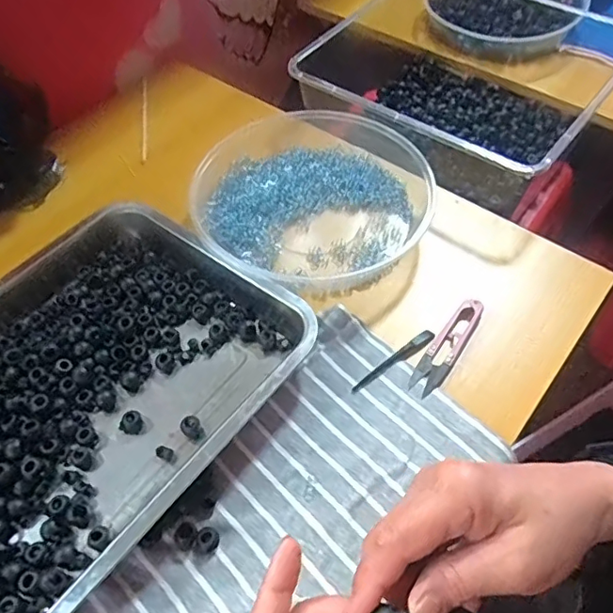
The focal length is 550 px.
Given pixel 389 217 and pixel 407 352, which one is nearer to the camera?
pixel 407 352

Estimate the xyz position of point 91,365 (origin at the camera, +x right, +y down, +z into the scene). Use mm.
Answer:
(-172, 47, 440)

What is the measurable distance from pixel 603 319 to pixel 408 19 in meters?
0.558

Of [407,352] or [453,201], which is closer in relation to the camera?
[407,352]

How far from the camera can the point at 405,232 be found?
52.5 centimetres

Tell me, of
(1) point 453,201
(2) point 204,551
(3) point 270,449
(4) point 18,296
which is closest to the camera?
(2) point 204,551

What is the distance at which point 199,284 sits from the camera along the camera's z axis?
0.490 meters

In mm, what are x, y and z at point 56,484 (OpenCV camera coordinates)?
(-178, 127, 392)

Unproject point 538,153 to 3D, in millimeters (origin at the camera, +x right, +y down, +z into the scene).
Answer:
(284, -187, 672)

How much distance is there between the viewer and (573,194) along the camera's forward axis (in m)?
0.832

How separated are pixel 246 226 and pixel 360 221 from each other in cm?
11.2

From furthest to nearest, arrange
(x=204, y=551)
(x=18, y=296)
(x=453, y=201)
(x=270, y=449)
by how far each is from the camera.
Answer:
1. (x=453, y=201)
2. (x=18, y=296)
3. (x=270, y=449)
4. (x=204, y=551)

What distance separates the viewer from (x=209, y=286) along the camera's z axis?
0.487 metres

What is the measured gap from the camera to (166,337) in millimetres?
462

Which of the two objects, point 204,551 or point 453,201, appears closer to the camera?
point 204,551

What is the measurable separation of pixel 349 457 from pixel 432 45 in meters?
0.636

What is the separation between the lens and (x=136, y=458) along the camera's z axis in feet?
1.344

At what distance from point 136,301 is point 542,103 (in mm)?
578

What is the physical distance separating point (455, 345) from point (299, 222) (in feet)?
0.634

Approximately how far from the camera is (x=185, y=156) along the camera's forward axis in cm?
61.8

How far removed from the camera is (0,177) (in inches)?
22.15

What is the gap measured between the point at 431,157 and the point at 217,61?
0.364 metres

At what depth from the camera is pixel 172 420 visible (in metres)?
0.427
